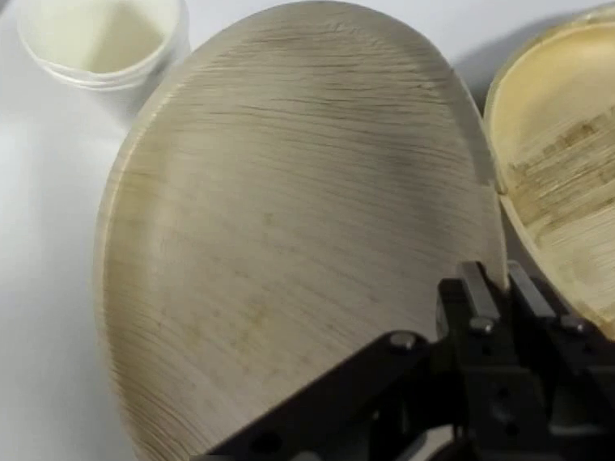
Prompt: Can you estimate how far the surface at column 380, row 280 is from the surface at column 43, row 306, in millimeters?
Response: 237 mm

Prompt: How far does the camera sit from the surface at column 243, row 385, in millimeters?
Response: 220 mm

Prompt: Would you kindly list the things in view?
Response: Two plates, a white cup and a black gripper.

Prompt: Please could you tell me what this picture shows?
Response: It shows a close view of a black gripper at the rim of a tan plate, with another plate and a white cup nearby.

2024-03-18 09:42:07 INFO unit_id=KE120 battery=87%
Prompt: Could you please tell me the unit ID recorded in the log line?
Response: The unit ID is KE120.

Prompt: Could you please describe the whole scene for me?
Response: A black gripper reaches in from the bottom right and meets the edge of a big tan plate with a wood-like grain. A second, yellowish plate is partly visible on the right, and a white cup is at the top left. Everything is over a pale grey-white surface.

